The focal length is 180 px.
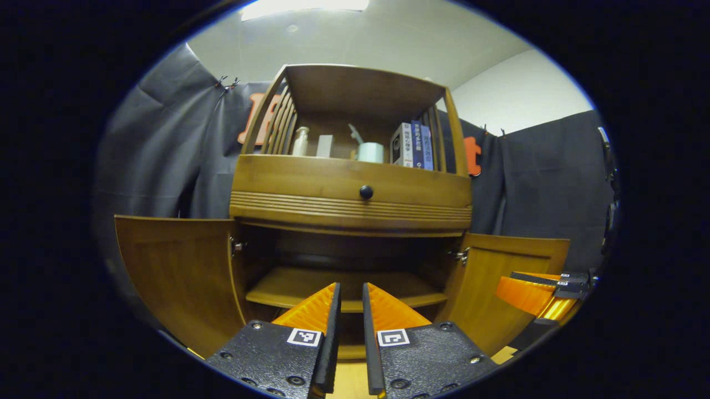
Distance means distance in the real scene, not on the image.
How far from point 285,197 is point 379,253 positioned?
1.523ft

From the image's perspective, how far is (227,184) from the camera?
53.3cm

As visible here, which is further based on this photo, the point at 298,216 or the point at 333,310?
the point at 298,216

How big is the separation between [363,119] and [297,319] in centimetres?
74.5

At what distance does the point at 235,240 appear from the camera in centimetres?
25.9

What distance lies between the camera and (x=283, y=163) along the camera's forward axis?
0.280 metres

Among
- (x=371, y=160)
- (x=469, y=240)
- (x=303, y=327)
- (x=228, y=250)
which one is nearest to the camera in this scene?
(x=303, y=327)

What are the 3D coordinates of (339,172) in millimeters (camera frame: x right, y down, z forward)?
(-25, -58, 296)

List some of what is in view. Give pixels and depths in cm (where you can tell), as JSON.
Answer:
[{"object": "bottle", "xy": [300, 141], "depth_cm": 50.7}, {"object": "inner shelf", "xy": [310, 288]}, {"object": "cup", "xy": [370, 152], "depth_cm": 48.9}]

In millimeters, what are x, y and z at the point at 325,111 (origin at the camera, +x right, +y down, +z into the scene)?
(-116, -412, 618)

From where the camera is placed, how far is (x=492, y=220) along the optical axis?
66.4 cm

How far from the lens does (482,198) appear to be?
2.338ft

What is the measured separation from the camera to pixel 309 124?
61.1 cm

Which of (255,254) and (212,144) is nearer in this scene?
(255,254)

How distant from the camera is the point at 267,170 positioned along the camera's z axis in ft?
0.899

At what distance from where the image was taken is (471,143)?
70.7 centimetres

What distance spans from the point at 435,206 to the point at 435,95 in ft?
1.605

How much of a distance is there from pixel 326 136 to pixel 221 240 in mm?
479
